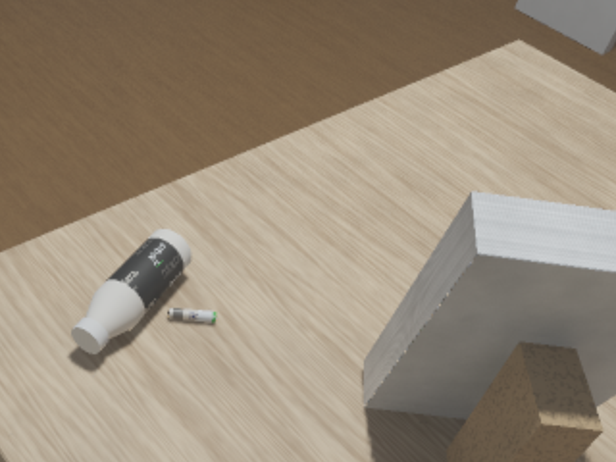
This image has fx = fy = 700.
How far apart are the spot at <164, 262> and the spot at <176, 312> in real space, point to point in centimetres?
4.7 centimetres
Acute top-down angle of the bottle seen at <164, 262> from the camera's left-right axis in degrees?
66 deg
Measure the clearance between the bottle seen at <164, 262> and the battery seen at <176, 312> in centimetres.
1.3 centimetres
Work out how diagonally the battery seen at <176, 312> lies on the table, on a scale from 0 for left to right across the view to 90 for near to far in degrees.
3 deg
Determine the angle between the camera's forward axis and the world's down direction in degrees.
49 deg
